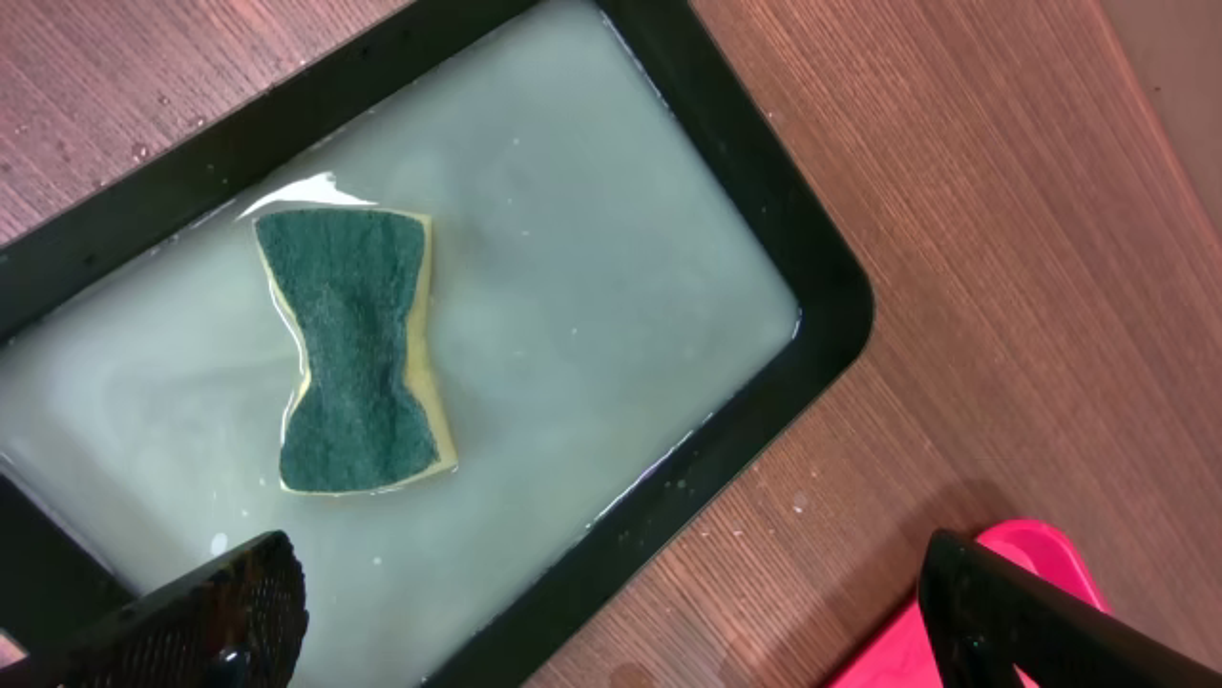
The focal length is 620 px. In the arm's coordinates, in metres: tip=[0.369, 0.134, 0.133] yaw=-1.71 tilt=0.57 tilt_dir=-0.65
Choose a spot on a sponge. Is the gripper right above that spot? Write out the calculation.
Sponge: pixel (346, 257)
Spot straight below the gripper: (491, 448)
Error right in the picture ~ -0.049 m
Error up in the picture ~ 0.064 m
Picture right, in the arm's axes = (cos(yaw), sin(yaw)) = (cos(-1.71), sin(-1.71)) = (-0.139, -0.990)
Picture up, in the arm's axes = (-sin(yaw), cos(yaw)) = (0.990, -0.139)
Move = error right * picture right + error up * picture up = -0.049 * (-0.139, -0.990) + 0.064 * (0.990, -0.139) = (0.070, 0.040) m
Target = tip + move = (0.369, 0.134) + (0.070, 0.040) = (0.439, 0.174) m
Distance to move = sqrt(0.070**2 + 0.040**2) = 0.081 m
Lined up (within 0.02 m)? 0.081 >= 0.02, so no
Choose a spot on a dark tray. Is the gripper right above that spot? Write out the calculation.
Dark tray: pixel (125, 218)
Spot straight below the gripper: (491, 448)
Error right in the picture ~ -0.109 m
Error up in the picture ~ 0.072 m
Picture right, in the arm's axes = (cos(yaw), sin(yaw)) = (cos(-1.71), sin(-1.71)) = (-0.139, -0.990)
Picture up, in the arm's axes = (-sin(yaw), cos(yaw)) = (0.990, -0.139)
Move = error right * picture right + error up * picture up = -0.109 * (-0.139, -0.990) + 0.072 * (0.990, -0.139) = (0.086, 0.098) m
Target = tip + move = (0.369, 0.134) + (0.086, 0.098) = (0.455, 0.232) m
Distance to move = sqrt(0.086**2 + 0.098**2) = 0.130 m
Lined up (within 0.02 m)? 0.130 >= 0.02, so no
